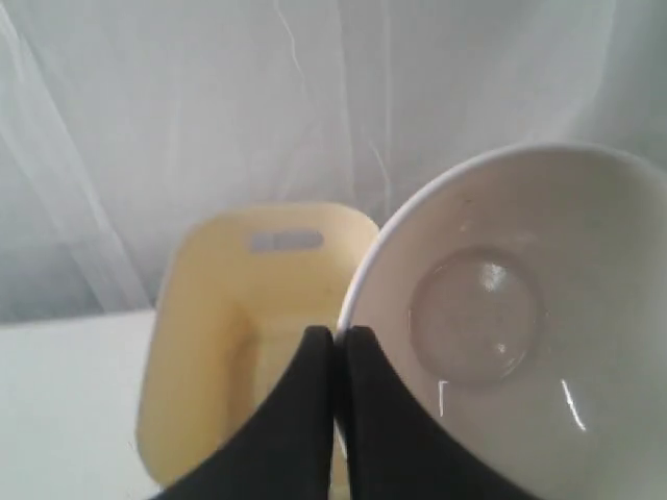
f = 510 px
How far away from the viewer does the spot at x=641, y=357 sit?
roughly 15.4 centimetres
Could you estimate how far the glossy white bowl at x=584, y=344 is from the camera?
roughly 16.5 centimetres
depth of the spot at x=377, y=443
roughly 7.2 centimetres
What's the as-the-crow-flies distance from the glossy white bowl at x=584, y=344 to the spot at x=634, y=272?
roughly 2.8 centimetres
